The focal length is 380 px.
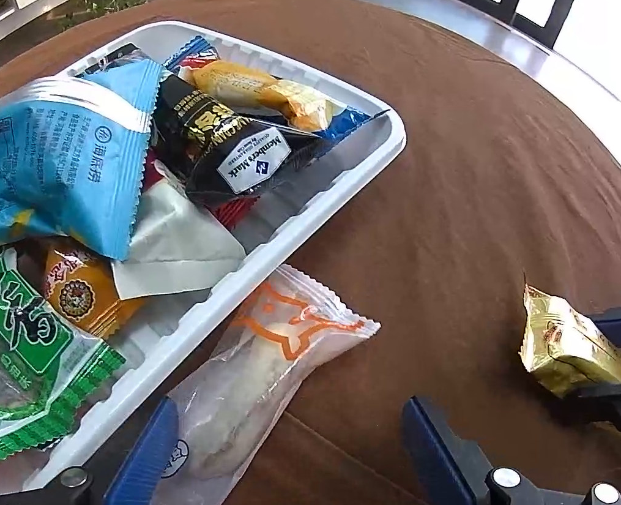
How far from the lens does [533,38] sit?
1.670 metres

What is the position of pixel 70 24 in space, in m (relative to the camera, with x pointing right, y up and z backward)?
(-1.004, 1.053, -1.182)

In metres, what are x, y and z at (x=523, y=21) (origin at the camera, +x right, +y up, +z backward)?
(1.243, 1.393, -1.645)

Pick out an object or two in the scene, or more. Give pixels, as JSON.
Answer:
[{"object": "blue bag", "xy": [56, 155]}, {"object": "white tray", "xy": [350, 191]}, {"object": "green bag", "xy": [7, 363]}, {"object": "clear snack packet", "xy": [264, 375]}, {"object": "black packet", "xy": [234, 149]}, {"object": "gold packet", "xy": [564, 351]}]

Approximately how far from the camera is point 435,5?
1634mm

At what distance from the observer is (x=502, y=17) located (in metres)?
1.717

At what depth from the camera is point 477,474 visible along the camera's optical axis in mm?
64

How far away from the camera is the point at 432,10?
5.174 ft

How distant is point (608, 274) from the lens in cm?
15.7

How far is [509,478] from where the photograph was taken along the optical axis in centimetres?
6.0

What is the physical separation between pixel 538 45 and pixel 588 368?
2302 mm

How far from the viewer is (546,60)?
1.526 meters
